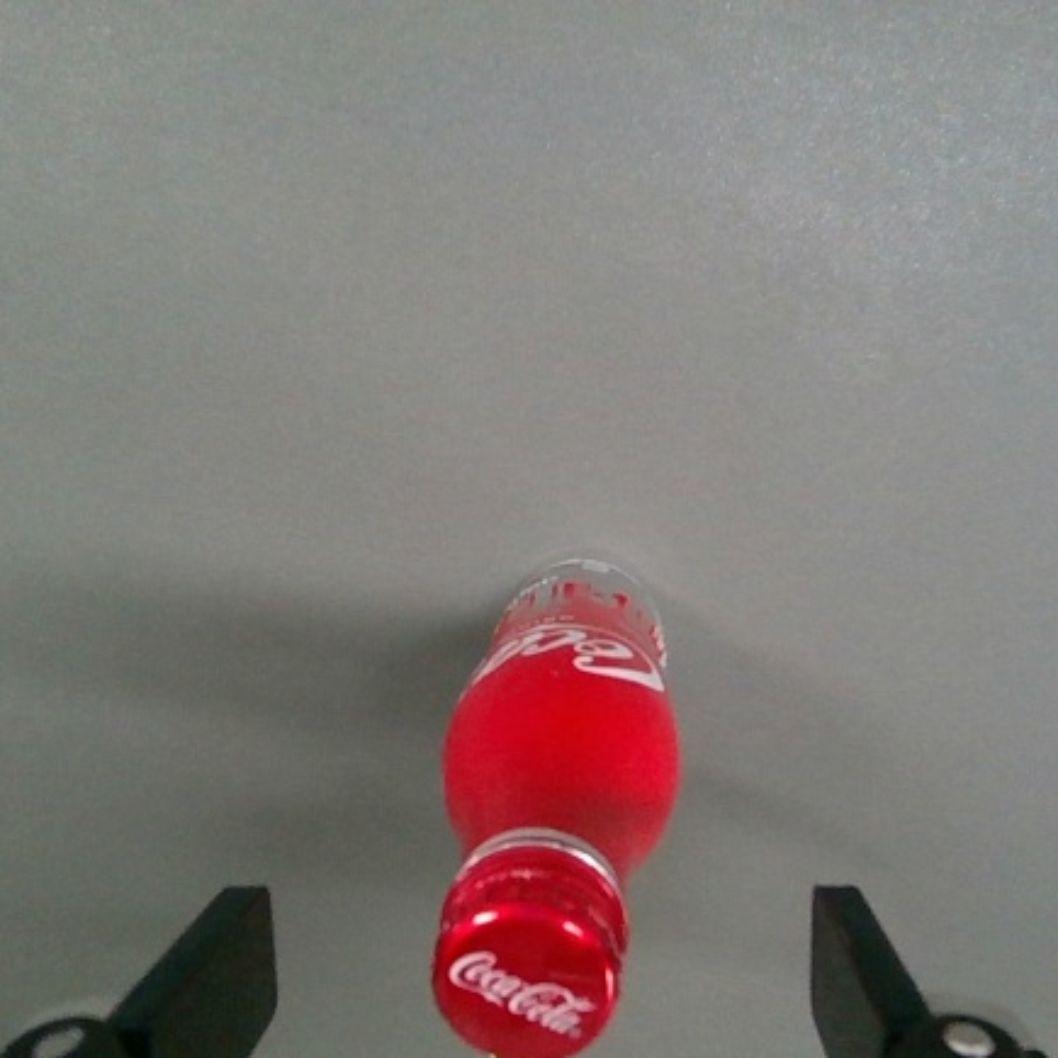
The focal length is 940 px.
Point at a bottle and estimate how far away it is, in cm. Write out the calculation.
Pixel: (560, 743)
Endpoints: (448, 807), (667, 817)
Span in pixels = sqrt((667 - 448)^2 + (817 - 807)^2) = 219 px
Actual span ≈ 4.1 cm
Depth = focal length * actual span / span in pixels = 940 * 4.1 / 219 = 17.6 cm
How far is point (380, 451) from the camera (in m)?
0.291
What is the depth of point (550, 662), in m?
0.186
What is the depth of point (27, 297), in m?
0.281
